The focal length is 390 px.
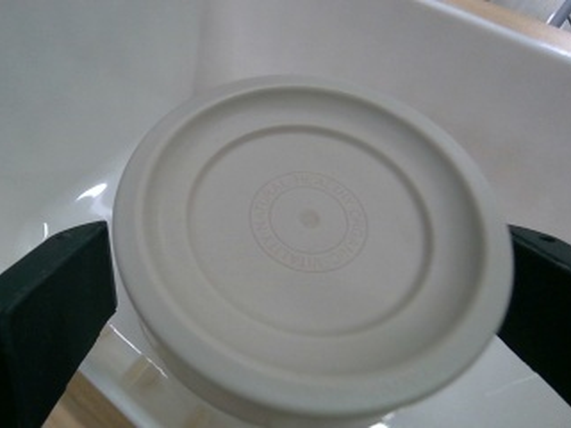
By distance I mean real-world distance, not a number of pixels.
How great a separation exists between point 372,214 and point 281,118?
0.107 ft

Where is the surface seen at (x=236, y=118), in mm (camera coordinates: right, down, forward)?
(-12, -23, 93)

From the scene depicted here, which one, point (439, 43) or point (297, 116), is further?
point (439, 43)

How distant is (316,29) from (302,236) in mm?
111

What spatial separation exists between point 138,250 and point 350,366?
0.136ft

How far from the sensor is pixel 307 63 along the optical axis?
169 millimetres

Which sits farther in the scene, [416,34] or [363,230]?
[416,34]

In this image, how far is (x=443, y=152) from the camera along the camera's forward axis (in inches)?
3.56

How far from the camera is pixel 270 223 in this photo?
0.265ft

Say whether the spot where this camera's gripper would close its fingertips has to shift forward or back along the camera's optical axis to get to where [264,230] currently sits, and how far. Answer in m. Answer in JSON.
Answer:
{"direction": "back", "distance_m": 0.033}

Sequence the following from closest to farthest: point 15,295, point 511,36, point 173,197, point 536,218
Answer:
1. point 15,295
2. point 173,197
3. point 511,36
4. point 536,218

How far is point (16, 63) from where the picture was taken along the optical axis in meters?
0.122

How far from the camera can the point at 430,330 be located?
6.9 cm

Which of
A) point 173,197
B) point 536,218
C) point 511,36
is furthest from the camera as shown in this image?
point 536,218

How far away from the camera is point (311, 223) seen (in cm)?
8.2

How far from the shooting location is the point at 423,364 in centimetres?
6.3

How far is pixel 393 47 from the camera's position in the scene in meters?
0.144

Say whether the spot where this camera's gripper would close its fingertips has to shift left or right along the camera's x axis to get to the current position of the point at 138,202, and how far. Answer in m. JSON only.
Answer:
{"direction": "left", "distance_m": 0.030}

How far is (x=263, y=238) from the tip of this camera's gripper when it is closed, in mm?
35

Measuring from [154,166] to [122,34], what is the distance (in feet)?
0.338

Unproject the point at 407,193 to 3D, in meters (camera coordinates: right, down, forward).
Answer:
(0.027, -0.005, 0.089)

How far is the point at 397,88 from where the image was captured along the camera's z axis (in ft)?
0.499

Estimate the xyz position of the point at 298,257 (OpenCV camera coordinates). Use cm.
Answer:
(0.2, 0.9, 7.7)

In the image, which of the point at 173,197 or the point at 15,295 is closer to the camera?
the point at 15,295

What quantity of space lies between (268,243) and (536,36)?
1.042 feet

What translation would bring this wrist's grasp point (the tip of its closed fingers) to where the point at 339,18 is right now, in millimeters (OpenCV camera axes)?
(19, -81, 36)

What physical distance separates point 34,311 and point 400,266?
0.066 metres
